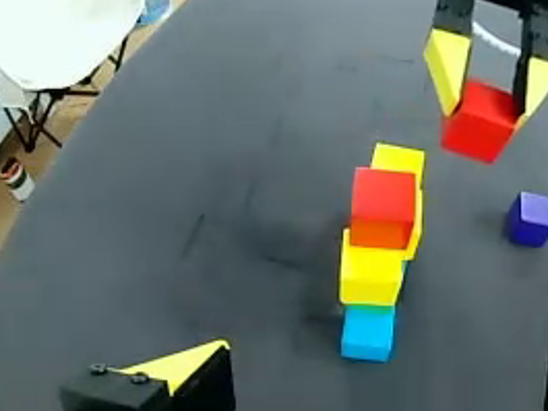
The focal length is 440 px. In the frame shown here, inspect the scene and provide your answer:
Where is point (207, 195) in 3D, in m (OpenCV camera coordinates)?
(-0.056, -0.008, 0.364)

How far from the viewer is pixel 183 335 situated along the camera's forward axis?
0.295m

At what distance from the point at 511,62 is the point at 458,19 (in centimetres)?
31.3

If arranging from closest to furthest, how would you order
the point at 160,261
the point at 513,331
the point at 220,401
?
1. the point at 220,401
2. the point at 513,331
3. the point at 160,261

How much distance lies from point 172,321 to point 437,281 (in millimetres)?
195

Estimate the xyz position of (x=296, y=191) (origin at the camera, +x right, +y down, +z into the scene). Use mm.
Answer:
(19, -12, 359)

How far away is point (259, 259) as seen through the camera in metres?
0.325

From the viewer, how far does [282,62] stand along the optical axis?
46.3 cm

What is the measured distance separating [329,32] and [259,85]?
0.126 metres

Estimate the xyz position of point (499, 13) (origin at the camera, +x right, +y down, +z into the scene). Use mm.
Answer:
(305, -276, 510)

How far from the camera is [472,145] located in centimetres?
20.7

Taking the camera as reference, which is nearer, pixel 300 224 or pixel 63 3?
pixel 300 224

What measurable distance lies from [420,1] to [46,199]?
52.5 centimetres

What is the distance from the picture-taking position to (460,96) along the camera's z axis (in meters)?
0.193

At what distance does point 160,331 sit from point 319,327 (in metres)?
0.114

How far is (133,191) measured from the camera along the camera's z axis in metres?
0.374

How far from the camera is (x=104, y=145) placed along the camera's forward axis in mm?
411

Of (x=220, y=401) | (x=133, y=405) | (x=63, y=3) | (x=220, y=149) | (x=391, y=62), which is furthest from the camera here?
(x=63, y=3)

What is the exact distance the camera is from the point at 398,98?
0.416m

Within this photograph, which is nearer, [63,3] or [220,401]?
[220,401]

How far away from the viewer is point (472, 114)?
19.3 cm

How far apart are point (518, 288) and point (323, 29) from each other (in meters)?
0.372
